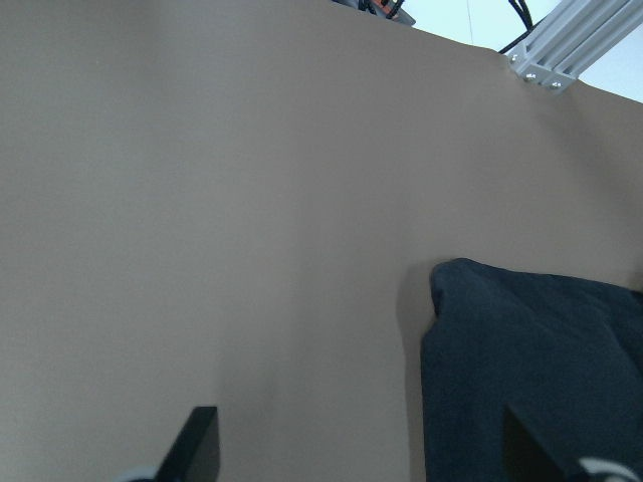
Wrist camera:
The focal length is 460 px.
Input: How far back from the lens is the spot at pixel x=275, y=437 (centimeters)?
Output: It's roughly 28.5 centimeters from the lens.
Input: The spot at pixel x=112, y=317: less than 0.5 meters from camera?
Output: Yes
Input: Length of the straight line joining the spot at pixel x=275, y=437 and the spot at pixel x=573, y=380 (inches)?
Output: About 9.4 inches.
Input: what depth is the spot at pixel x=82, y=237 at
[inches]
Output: 11.3 inches.
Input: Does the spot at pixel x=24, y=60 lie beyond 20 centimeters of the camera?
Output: Yes
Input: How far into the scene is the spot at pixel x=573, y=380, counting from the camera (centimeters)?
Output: The camera is 36.3 centimeters from the spot at pixel x=573, y=380.
